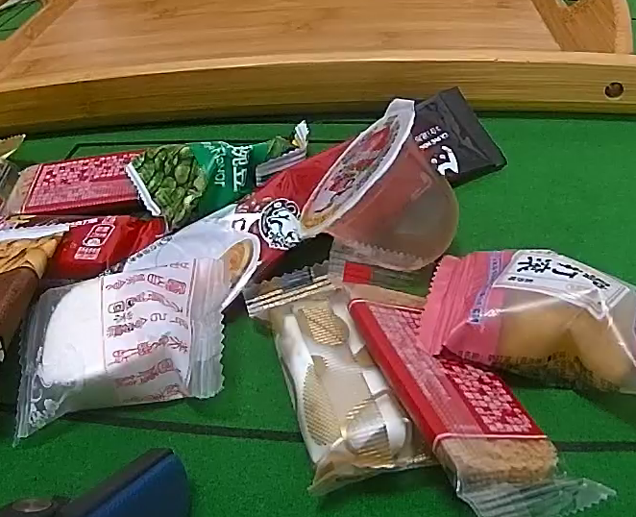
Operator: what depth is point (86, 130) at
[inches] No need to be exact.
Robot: About 12 in.
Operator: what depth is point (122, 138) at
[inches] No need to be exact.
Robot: About 12 in.
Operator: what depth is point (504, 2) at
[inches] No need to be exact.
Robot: About 15 in.
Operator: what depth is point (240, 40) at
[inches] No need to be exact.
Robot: About 14 in.
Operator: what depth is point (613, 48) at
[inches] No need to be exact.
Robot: About 11 in.
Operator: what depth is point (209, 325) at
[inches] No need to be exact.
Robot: About 7 in.
